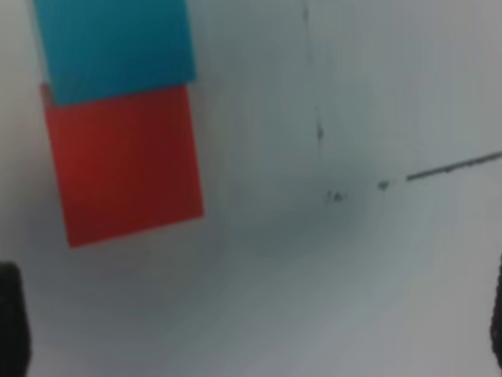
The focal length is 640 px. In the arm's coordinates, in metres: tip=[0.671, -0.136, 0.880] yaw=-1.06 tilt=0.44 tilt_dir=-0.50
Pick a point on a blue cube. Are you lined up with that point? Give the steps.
Blue cube: at (109, 0)
Spot straight below the gripper: (111, 161)
Offset right in the image ≈ -0.006 m
Offset up in the image ≈ 0.054 m
Image right, in the arm's axes = (cos(yaw), sin(yaw)) = (cos(-1.06), sin(-1.06)) = (0.489, -0.872)
Image up, in the arm's axes = (-sin(yaw), cos(yaw)) = (0.872, 0.489)
Move = offset right × image right + offset up × image up = -0.006 × (0.489, -0.872) + 0.054 × (0.872, 0.489) = (0.044, 0.032) m
Goal = tip + move = (0.671, -0.136) + (0.044, 0.032) = (0.715, -0.104) m
Distance to move = √(0.044² + 0.032²) = 0.054 m
Lined up (within 0.02 m)? 0.054 ≥ 0.02, so no
